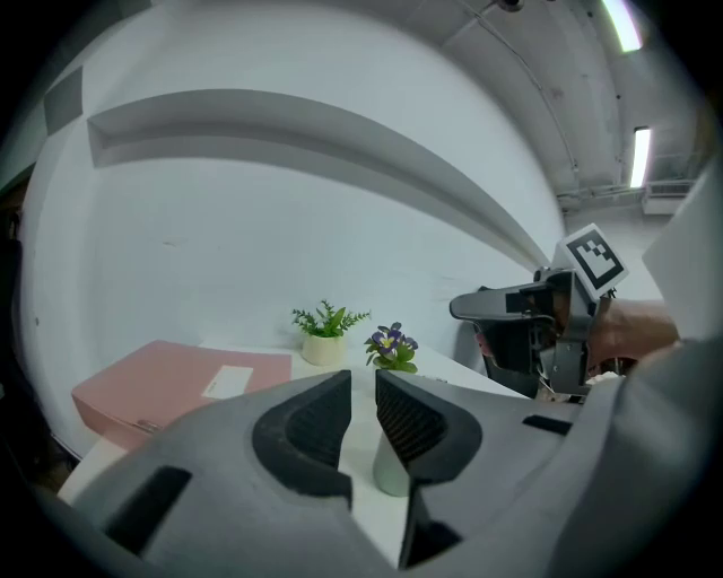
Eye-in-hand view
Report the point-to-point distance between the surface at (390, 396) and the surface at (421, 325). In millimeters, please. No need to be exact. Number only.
674
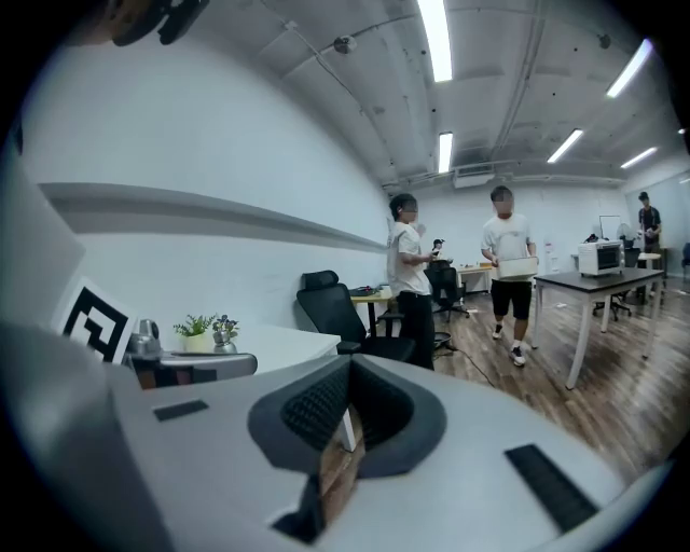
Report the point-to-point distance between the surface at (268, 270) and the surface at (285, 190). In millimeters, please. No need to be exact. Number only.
593
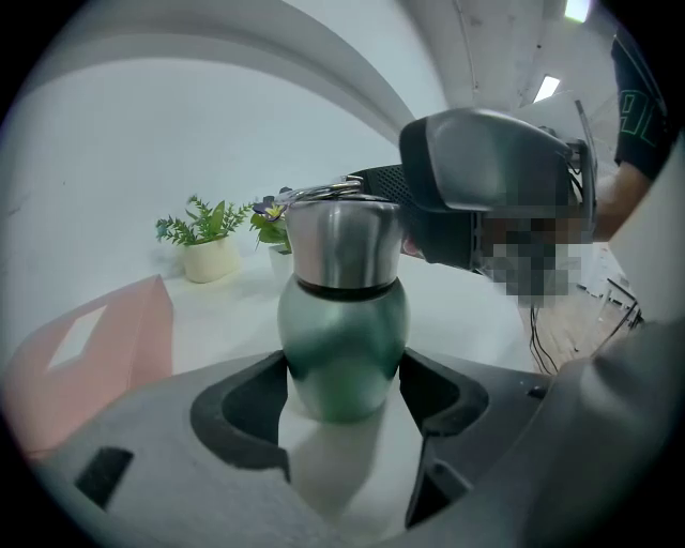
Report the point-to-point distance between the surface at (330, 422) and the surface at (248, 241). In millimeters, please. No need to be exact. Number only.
463
